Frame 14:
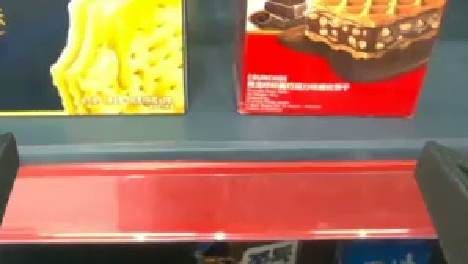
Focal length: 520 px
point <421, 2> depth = 10.9 inches
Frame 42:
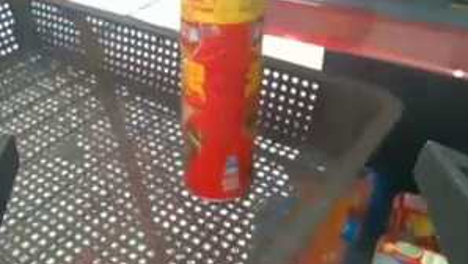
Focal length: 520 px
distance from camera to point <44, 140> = 21.9 inches
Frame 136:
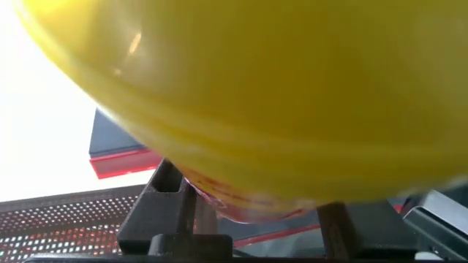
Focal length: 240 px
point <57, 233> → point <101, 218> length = 3.4 inches
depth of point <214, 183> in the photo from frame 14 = 10.6 inches
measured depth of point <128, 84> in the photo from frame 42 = 24.9 inches
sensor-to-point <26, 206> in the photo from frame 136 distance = 14.6 inches
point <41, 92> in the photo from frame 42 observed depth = 24.3 inches
